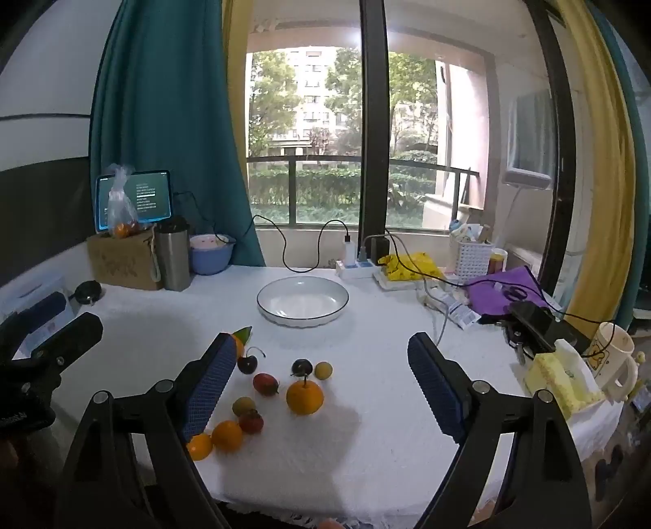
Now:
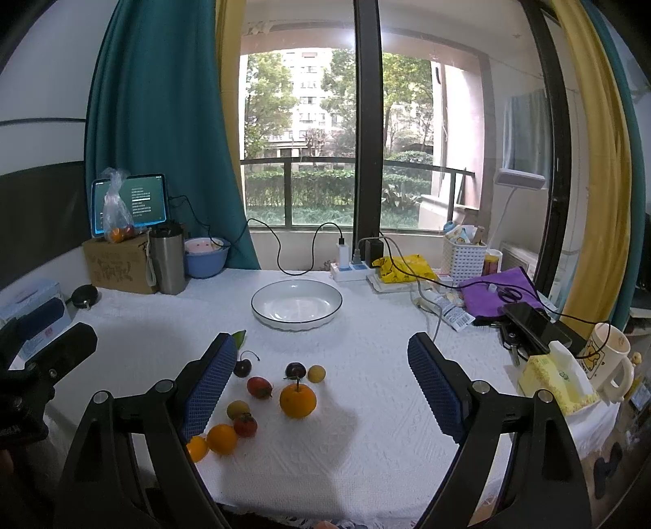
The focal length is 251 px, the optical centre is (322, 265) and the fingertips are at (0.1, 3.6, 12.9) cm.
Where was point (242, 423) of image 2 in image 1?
[248, 420]
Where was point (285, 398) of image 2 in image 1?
[292, 395]
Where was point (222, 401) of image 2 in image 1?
[224, 400]
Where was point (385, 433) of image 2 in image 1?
[393, 431]
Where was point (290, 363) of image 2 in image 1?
[296, 359]
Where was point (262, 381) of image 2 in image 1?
[268, 377]
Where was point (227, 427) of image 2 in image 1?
[233, 423]
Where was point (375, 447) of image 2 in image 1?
[383, 444]
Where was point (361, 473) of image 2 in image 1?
[369, 470]
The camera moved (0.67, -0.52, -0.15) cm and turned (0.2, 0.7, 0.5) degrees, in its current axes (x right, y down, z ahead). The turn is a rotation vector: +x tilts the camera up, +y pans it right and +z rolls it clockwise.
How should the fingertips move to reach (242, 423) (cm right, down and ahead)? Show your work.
Match in image 1: (248, 420)
Lens distortion: too large to triangulate
Depth by eye ≈ 22.0 cm
Right of the camera ≈ -8.6 cm
Down from the camera ≈ 16.9 cm
From the fingertips = (right, down, depth) - fingertips = (-8.6, 16.9, 22.0) - (0.1, 3.6, 12.9) = (-8.7, 13.3, 9.1) cm
Would closing now pinch that exact spot? no
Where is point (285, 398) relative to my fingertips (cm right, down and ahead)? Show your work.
Match in image 1: (292, 395)
Lens distortion: too large to triangulate
Depth by eye ≈ 25.5 cm
Right of the camera ≈ -4.1 cm
Down from the camera ≈ 15.2 cm
From the fingertips = (right, down, depth) - fingertips = (-4.1, 15.2, 25.5) - (0.1, 3.6, 12.9) = (-4.2, 11.6, 12.6) cm
Would closing now pinch that exact spot? no
